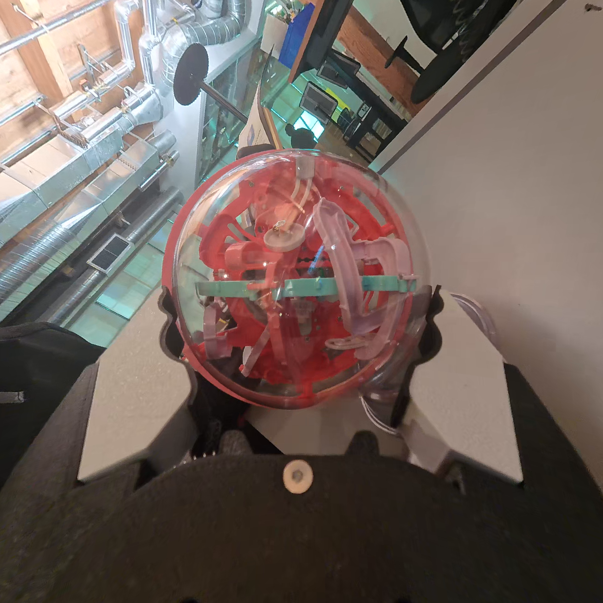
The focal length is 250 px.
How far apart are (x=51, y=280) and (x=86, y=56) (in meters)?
3.18

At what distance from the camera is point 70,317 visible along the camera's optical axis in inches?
161.19

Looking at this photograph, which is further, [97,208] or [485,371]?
[97,208]

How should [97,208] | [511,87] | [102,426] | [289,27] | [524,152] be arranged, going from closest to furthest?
1. [102,426]
2. [524,152]
3. [511,87]
4. [289,27]
5. [97,208]

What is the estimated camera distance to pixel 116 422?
0.204 feet

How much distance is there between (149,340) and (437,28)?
2.51m

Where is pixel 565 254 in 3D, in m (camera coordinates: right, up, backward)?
(0.143, 0.025, -0.137)

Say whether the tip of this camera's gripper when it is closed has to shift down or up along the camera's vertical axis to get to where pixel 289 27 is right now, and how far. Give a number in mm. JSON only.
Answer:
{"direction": "up", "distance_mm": 1522}

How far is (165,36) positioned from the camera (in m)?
2.63

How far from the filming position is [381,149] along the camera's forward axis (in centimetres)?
216.8

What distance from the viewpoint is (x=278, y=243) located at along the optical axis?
122 millimetres

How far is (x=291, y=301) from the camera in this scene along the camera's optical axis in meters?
0.12

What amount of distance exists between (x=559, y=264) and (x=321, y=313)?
13.4 centimetres

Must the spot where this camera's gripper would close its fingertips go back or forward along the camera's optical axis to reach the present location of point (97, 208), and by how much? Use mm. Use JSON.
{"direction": "forward", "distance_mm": 3097}

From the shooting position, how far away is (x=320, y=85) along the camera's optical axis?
384.6 cm

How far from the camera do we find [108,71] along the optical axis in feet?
8.87

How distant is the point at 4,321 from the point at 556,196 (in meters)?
5.39

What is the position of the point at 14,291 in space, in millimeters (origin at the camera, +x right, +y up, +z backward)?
(-3152, 112, -2780)

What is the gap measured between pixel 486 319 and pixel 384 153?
0.66 metres

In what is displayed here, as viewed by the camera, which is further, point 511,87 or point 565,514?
point 511,87

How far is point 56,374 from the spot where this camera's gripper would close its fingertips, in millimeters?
353

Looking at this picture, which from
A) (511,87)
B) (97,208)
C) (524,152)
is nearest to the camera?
(524,152)

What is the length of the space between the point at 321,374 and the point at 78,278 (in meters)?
5.51

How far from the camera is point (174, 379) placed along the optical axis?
0.07 metres

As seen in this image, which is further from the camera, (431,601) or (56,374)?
(56,374)

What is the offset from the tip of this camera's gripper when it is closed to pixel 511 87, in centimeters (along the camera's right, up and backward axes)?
(23.9, 22.8, -13.5)

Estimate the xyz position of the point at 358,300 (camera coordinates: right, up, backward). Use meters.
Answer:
(0.024, 0.000, -0.109)
